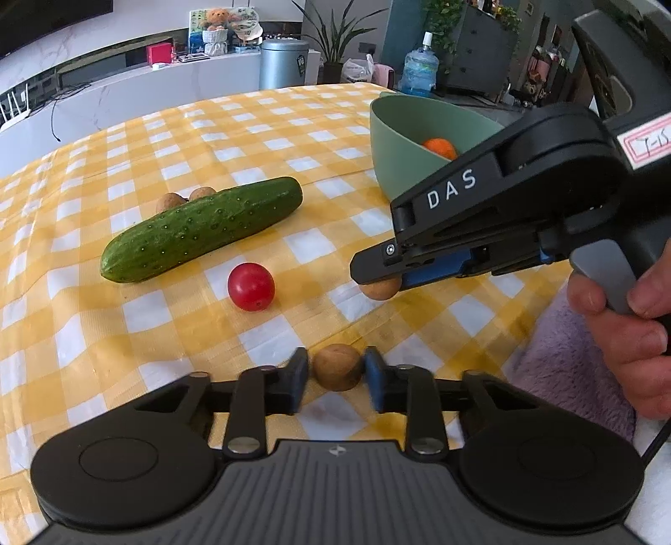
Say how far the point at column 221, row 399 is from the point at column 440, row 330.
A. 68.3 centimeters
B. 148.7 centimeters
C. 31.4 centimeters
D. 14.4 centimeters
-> D
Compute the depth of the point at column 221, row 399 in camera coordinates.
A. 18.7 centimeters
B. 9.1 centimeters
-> B
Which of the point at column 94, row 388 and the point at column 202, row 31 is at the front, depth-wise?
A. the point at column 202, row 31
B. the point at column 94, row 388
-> B
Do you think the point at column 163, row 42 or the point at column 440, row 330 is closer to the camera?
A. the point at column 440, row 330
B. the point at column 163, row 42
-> A
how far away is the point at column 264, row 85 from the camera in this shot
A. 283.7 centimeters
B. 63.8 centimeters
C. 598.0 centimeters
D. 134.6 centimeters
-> D
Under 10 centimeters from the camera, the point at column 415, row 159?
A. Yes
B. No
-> B
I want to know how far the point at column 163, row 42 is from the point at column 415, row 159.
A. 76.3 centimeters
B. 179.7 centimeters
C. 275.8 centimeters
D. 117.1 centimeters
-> B
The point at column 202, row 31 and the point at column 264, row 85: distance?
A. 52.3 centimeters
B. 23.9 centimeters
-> A
